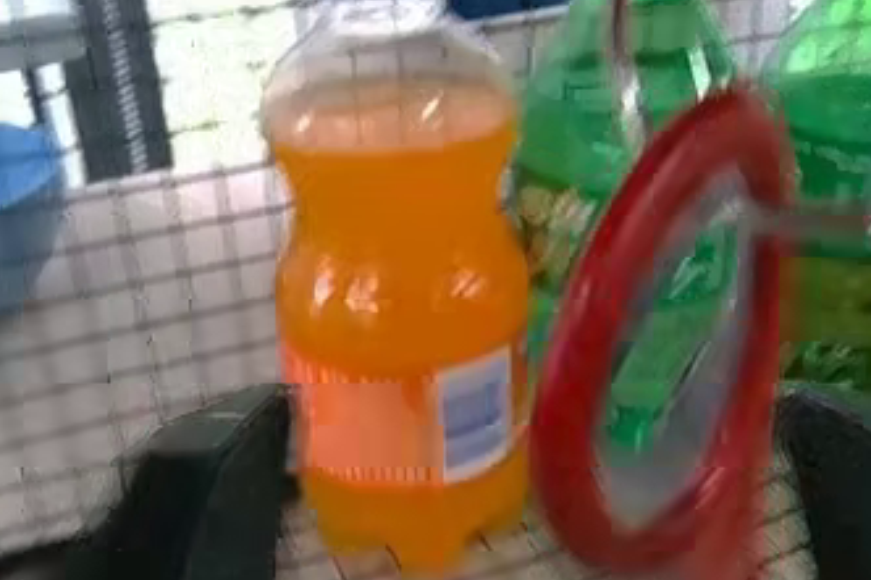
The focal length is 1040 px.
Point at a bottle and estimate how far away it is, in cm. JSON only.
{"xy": [386, 106], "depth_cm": 21.9}
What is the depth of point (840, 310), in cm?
31.6
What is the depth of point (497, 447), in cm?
27.2
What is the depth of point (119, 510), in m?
0.07
